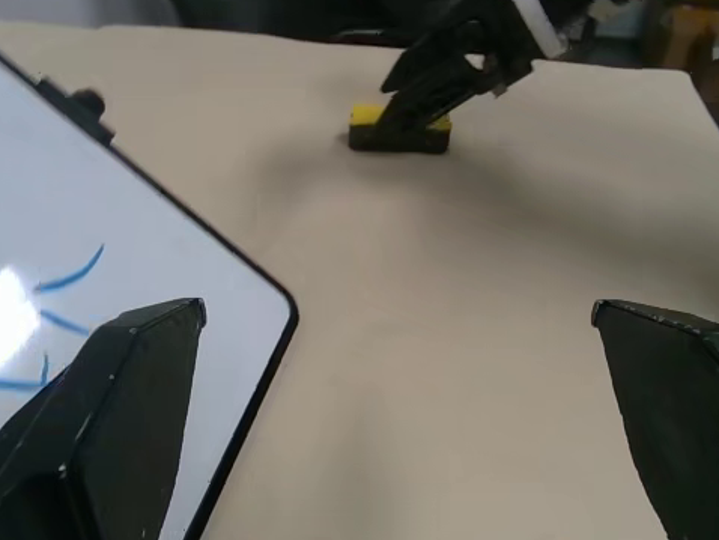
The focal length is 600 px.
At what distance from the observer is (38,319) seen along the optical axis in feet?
0.709

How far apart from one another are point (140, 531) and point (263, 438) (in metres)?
0.193

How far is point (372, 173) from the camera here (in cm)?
44.4

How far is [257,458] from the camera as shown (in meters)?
0.252

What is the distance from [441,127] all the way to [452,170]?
35 millimetres

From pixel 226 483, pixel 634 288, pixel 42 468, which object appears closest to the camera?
pixel 42 468

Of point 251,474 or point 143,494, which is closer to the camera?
point 143,494

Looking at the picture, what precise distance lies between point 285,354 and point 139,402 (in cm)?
23.0

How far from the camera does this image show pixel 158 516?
7.9 cm

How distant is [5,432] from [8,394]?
158 mm

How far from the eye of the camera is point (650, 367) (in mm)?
86

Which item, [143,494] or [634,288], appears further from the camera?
[634,288]

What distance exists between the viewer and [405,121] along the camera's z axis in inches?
17.17

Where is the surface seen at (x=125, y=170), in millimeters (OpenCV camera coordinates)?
(-110, -47, 277)

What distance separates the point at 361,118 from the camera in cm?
45.7

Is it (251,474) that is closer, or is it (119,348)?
(119,348)

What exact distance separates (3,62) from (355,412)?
0.219m

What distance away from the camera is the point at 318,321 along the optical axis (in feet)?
1.053

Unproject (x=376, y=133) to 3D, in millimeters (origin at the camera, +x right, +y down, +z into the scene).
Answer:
(13, -104, 450)

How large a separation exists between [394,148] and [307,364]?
0.223m

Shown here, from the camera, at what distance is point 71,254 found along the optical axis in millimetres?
239

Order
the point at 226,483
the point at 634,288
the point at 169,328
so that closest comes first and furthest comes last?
1. the point at 169,328
2. the point at 226,483
3. the point at 634,288

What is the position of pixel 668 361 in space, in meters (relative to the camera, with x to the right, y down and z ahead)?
(0.043, 0.013, 0.082)
